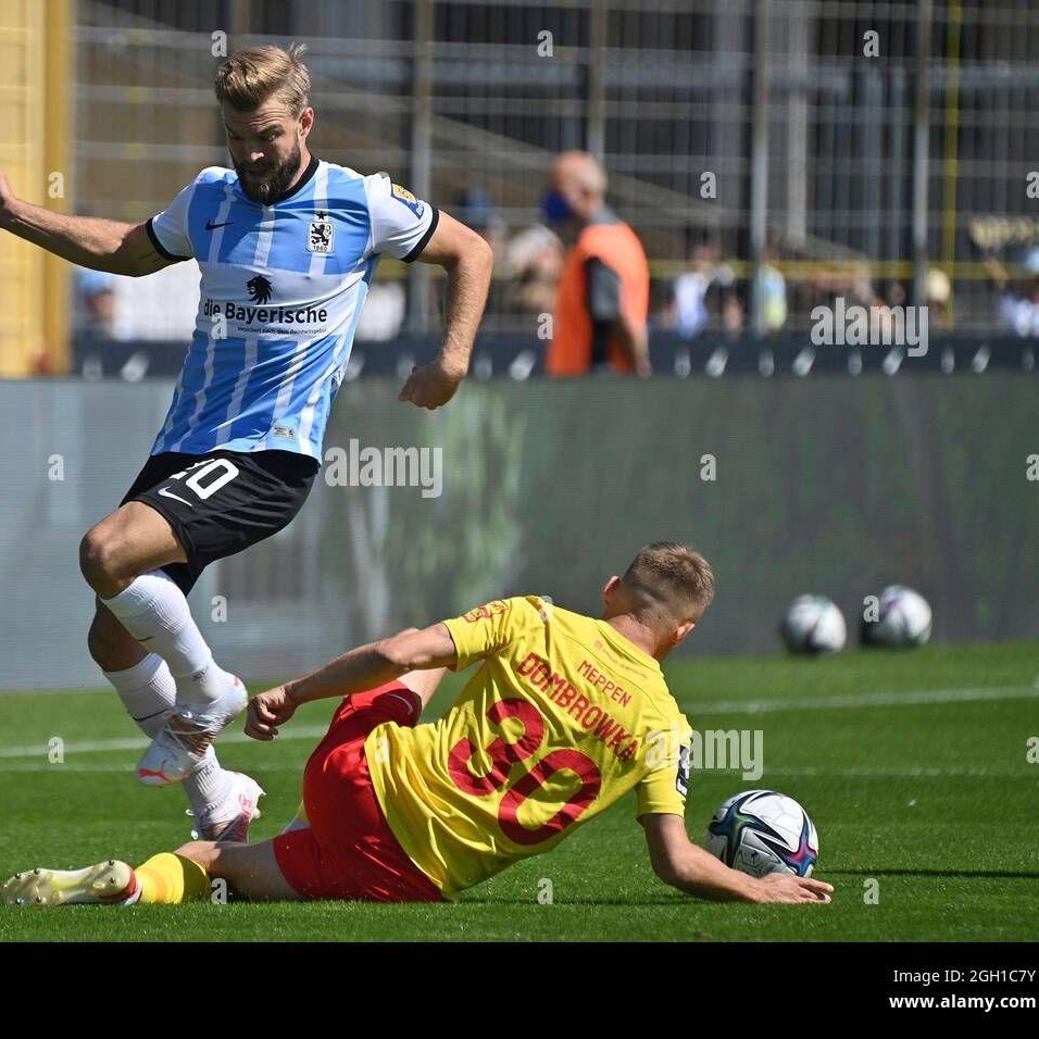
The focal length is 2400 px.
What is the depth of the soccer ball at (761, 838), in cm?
664.8
